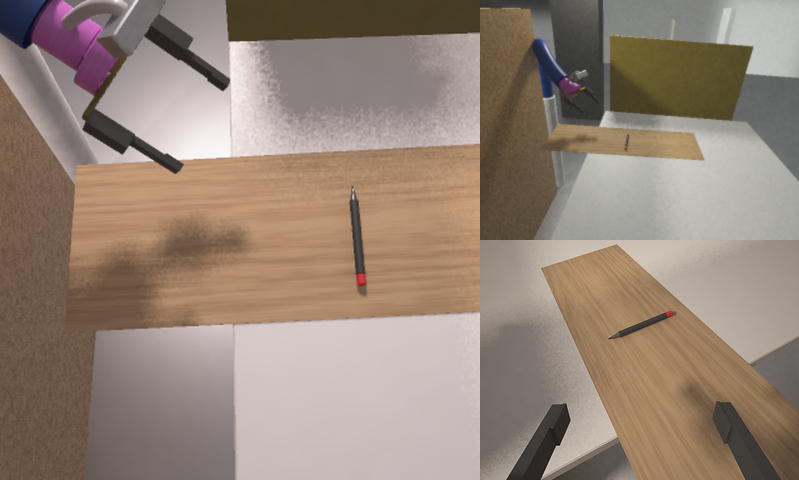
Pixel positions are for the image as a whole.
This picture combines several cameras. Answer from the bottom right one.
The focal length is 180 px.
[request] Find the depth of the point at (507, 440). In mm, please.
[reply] 238 millimetres
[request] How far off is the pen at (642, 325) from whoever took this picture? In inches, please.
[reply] 12.9 inches
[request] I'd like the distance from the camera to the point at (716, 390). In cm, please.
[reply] 25.8 centimetres
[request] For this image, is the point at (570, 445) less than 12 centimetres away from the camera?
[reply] no
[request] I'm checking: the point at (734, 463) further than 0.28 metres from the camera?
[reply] no
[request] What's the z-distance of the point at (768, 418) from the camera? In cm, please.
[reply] 23.3 centimetres
